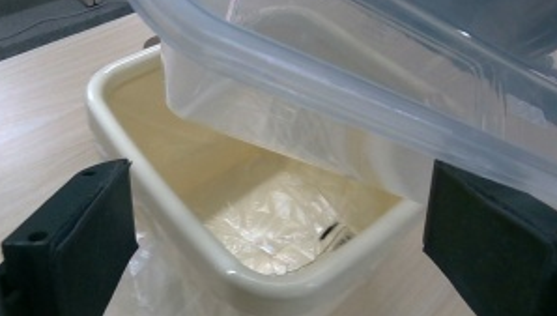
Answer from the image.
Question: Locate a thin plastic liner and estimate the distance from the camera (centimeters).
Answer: [275, 215], 33.3 cm

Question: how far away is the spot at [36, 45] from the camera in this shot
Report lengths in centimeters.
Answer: Measured from the camera, the spot at [36, 45] is 145.8 cm away.

